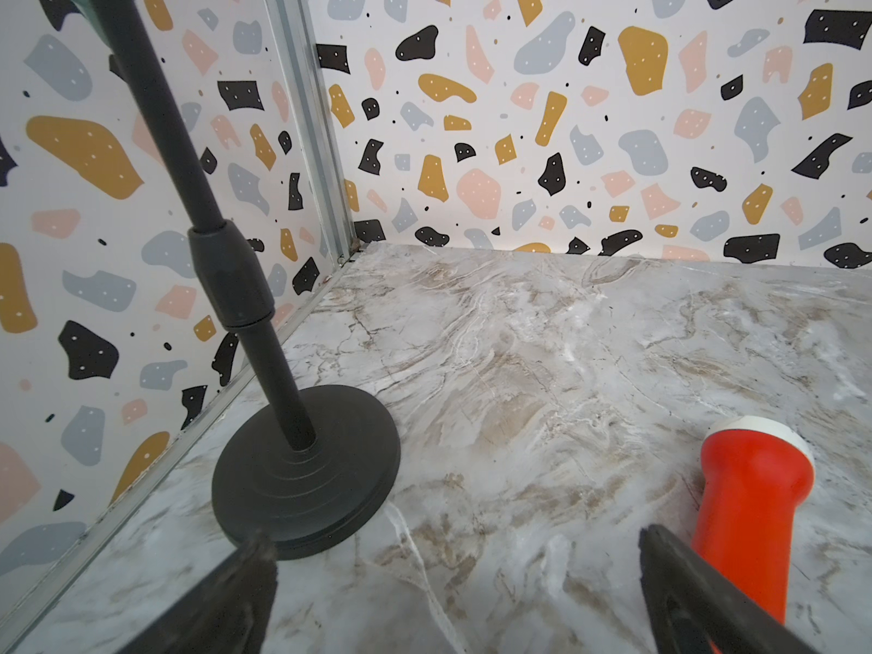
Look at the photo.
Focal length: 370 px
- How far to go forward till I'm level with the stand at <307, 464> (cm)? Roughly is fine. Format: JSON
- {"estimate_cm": 10}
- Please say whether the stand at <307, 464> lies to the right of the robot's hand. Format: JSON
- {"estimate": false}
